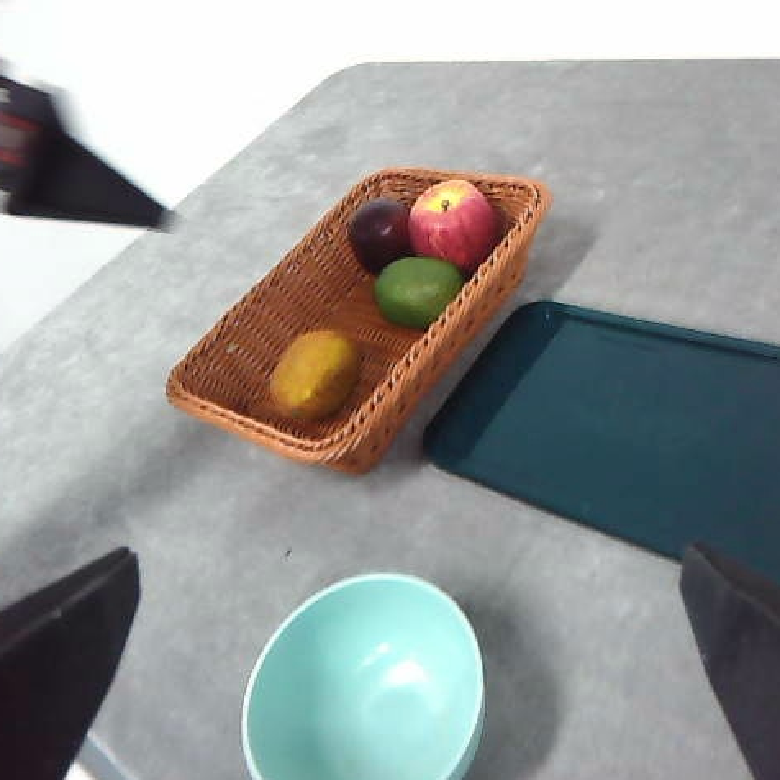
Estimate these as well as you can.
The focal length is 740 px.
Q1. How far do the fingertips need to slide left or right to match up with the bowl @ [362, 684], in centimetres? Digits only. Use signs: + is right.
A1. -2.6

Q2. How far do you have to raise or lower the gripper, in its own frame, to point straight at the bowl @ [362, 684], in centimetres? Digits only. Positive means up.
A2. -22.6

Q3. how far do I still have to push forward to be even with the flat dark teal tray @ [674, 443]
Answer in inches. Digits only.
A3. 11.7

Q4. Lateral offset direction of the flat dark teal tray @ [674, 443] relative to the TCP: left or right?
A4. right

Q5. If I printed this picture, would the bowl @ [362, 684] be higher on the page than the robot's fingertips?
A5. no

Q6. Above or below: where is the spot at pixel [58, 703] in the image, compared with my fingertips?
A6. below

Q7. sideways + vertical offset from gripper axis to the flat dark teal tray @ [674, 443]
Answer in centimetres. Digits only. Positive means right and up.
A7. 15.8, -11.8

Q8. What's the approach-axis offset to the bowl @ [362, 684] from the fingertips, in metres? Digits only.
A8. 0.217

